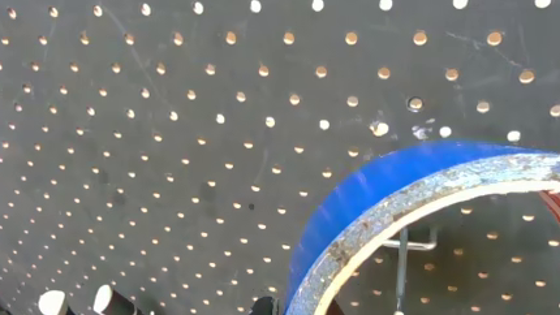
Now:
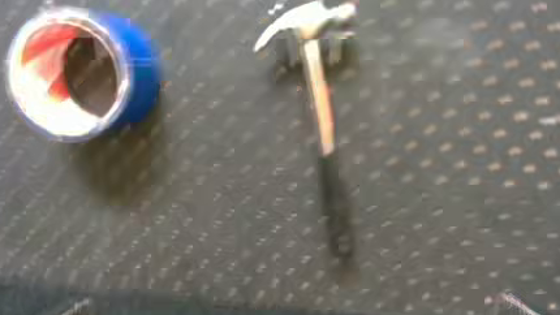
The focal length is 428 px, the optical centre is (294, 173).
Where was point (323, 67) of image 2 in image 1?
out of view
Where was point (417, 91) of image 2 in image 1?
out of view
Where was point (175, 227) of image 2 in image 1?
out of view
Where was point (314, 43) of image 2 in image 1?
out of view
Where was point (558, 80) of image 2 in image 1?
out of view
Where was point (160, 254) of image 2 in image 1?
out of view
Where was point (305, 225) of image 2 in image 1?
out of view
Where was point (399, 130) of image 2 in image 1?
out of view
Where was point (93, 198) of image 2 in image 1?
out of view
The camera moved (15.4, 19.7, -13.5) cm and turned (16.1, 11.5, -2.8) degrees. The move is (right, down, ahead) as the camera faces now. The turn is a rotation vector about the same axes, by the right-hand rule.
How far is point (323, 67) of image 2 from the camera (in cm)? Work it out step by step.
Match in image 1: out of view, so can't triangulate
Depth ≈ 31.8 cm
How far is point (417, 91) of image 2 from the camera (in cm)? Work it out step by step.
Match in image 1: out of view, so can't triangulate
Depth ≈ 31.4 cm
